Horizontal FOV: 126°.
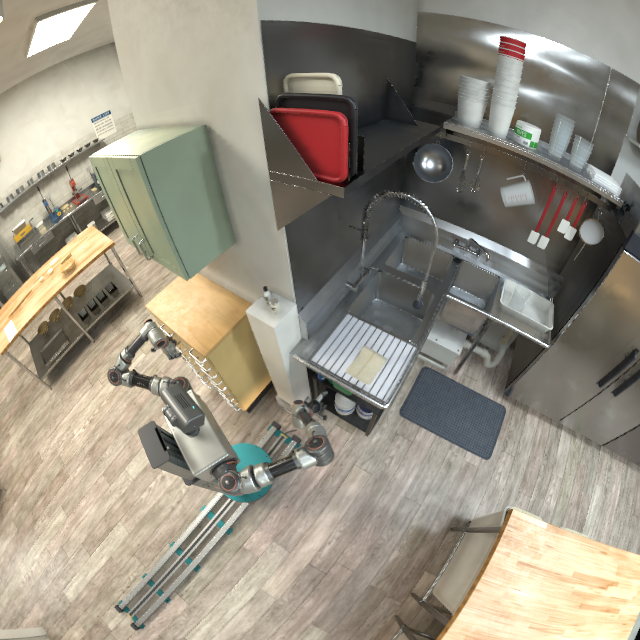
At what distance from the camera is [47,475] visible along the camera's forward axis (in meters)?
1.754

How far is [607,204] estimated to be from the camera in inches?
38.74

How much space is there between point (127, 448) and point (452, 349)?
9.728ft

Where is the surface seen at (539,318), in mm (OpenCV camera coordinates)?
(1555, -11, 1659)

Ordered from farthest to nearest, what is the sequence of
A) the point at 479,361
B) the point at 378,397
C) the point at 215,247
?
the point at 479,361 → the point at 378,397 → the point at 215,247

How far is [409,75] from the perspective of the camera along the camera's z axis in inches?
50.75

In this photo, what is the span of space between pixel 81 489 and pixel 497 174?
13.995 ft

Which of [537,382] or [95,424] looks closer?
[537,382]

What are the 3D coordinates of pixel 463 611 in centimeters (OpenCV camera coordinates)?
(63.2, 128.3, 70.1)

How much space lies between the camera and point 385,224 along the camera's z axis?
200.9cm

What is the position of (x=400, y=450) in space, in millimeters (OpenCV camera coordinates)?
(627, 1016, 2055)

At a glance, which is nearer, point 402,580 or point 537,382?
point 402,580

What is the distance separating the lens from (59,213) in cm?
332.2

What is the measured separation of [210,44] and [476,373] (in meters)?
2.927

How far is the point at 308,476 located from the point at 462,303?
165.2 cm

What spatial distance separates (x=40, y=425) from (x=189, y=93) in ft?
11.995

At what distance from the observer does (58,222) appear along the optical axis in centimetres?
323.9

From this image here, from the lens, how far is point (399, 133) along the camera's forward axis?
1123mm

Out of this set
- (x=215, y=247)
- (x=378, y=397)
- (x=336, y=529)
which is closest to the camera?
(x=215, y=247)

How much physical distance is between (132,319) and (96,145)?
3809mm

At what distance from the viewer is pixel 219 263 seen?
1.630 meters

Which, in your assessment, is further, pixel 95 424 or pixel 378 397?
pixel 95 424

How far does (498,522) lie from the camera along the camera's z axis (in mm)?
1180
